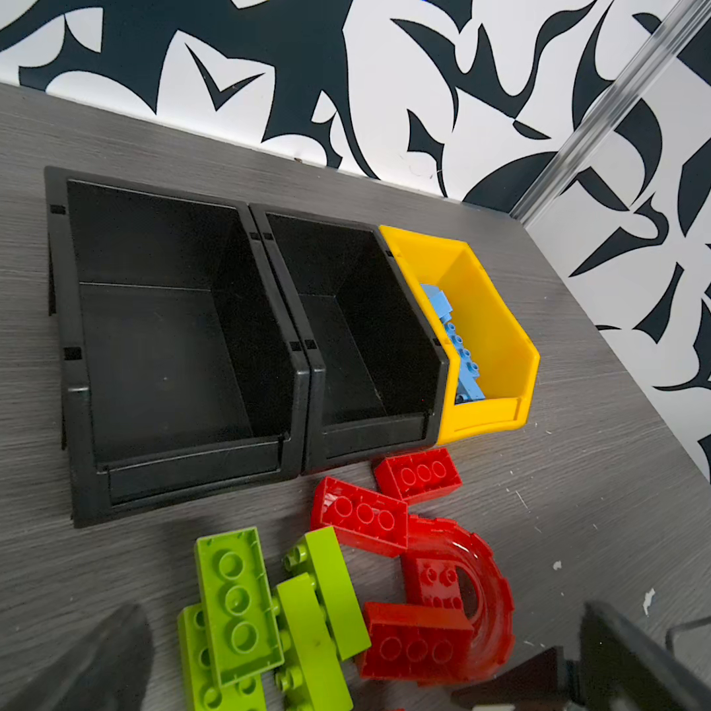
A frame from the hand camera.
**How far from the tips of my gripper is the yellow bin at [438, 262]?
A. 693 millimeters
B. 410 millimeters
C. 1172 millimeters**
B

